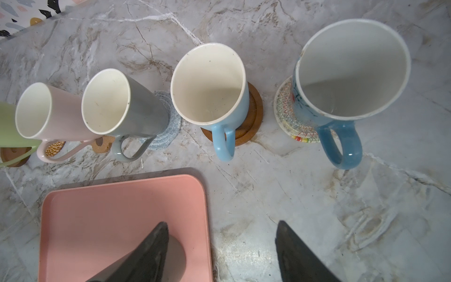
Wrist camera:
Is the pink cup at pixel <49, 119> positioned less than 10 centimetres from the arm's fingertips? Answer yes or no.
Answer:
no
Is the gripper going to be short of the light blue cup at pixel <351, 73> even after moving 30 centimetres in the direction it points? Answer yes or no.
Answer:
no
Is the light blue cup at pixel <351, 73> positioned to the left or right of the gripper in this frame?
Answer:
right
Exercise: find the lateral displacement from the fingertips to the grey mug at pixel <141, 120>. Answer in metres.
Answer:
0.108 metres to the left
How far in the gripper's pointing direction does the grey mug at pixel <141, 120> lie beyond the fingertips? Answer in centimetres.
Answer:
14.5 centimetres
